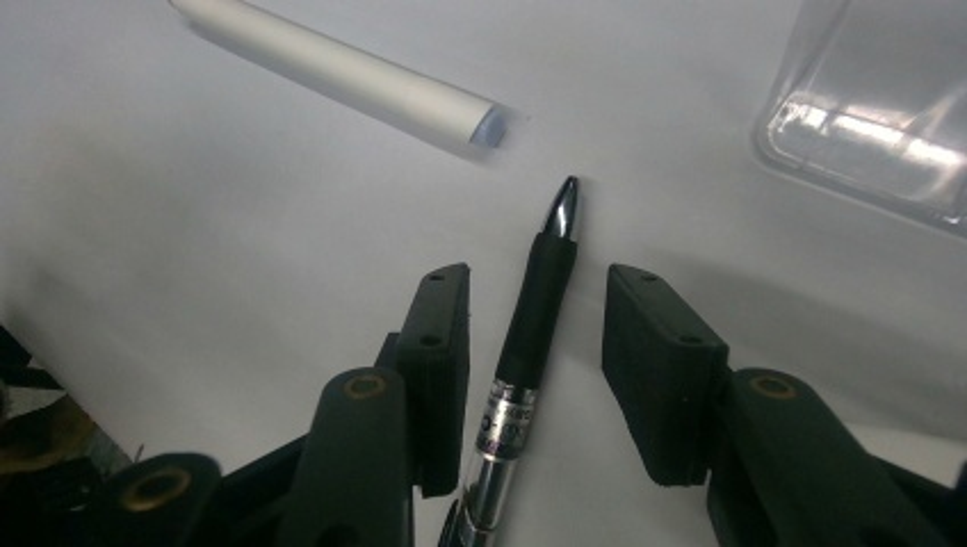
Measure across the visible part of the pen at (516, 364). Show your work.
Actual size ≈ 1.1 cm
Edge pixels: (501, 360), (542, 373)
Size in the image = √((542 − 501)² + (373 − 360)²) = 43 px
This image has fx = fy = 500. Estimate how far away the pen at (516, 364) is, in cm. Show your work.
Distance from the camera = focal length × actual size / size in the image = 500 × 1.1 / 43 = 12.8 cm
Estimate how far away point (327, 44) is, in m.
0.157
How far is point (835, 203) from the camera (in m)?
0.110
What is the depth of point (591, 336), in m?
0.127
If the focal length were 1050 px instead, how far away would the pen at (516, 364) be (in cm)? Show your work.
Distance from the camera = focal length × actual size / size in the image = 1050 × 1.1 / 43 = 26.9 cm
